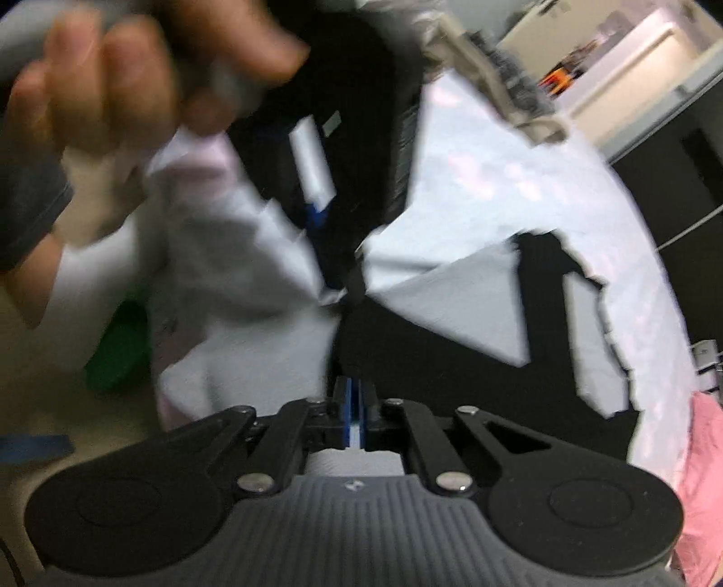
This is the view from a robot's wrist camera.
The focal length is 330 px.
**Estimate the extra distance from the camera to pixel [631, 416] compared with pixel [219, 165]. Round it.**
Approx. 15 cm.

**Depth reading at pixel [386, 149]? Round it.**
Approx. 10 cm.

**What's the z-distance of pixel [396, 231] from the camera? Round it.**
Approx. 27 cm.

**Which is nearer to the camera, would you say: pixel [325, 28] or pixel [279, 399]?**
Pixel [325, 28].

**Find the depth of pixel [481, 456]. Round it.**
Approx. 7 cm.

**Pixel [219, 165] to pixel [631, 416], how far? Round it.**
Approx. 59 cm.

